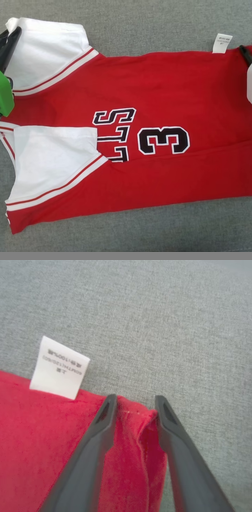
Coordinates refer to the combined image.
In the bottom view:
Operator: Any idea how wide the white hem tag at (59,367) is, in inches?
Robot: I'd put it at 1.0 inches.
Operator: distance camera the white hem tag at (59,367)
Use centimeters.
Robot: 9.4 centimeters, roughly.
